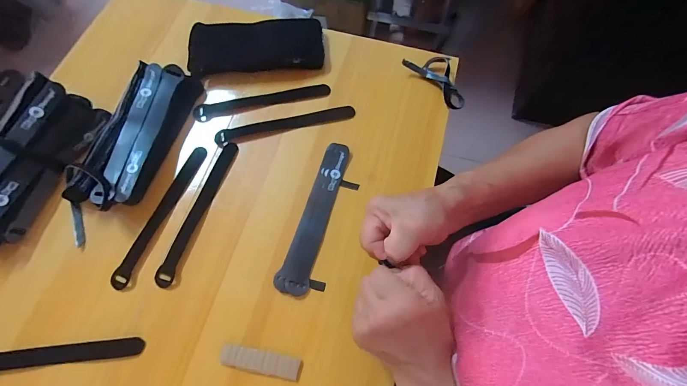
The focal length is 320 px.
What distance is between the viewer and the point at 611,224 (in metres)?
0.208

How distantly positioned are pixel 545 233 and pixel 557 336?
0.236 ft

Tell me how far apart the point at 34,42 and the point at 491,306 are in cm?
178.5

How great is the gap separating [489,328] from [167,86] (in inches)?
18.50

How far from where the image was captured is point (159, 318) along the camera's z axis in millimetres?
362

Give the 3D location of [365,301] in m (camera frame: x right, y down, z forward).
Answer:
(0.019, 0.095, 0.279)

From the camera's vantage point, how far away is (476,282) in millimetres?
275

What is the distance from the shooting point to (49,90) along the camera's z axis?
15.61 inches

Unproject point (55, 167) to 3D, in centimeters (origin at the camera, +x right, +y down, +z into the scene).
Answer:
(-38.1, -3.4, 42.2)

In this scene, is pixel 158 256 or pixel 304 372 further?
pixel 158 256

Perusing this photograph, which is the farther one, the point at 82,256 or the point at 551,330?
the point at 82,256

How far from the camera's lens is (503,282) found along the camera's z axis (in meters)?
0.250

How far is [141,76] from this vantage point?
16.94 inches

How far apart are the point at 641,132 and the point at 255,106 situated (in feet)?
1.399

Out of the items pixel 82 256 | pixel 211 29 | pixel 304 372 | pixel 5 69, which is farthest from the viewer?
pixel 5 69

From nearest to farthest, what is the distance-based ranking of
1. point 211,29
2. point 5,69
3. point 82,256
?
point 82,256, point 211,29, point 5,69

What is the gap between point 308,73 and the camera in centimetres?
48.0

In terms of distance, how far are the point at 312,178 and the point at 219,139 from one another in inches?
5.72

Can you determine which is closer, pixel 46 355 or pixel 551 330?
pixel 551 330

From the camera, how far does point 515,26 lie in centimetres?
106.6

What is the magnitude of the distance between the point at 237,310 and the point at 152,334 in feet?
0.310

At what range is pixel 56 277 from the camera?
0.376 metres

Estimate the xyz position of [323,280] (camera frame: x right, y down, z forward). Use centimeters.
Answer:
(-2.4, 10.3, 37.8)
